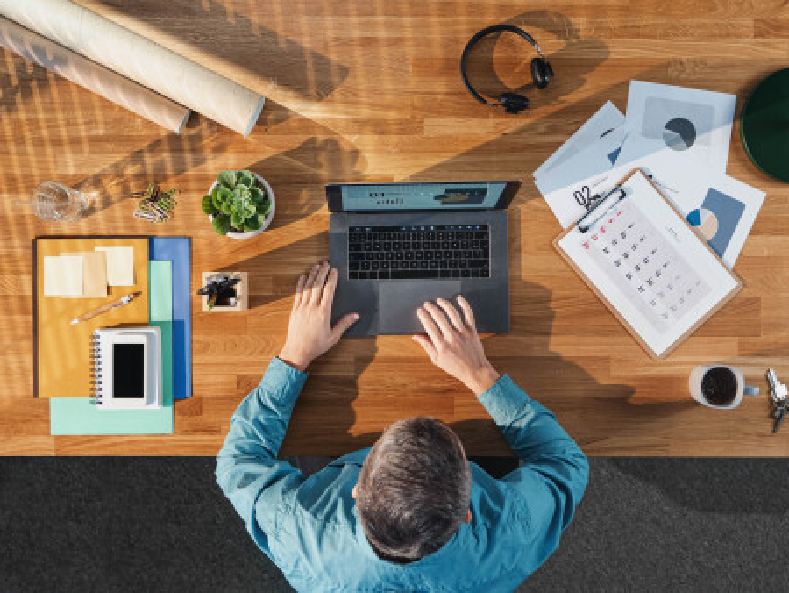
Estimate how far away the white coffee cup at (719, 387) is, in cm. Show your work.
Edge pixels: (688, 389), (759, 389)
Real span ≈ 16.6 cm
Apparent span = 759 - 688 = 71 px
Focal length ≈ 570 px
Distance = focal length · real span / apparent span = 570 · 16.6 / 71 = 133.3 cm
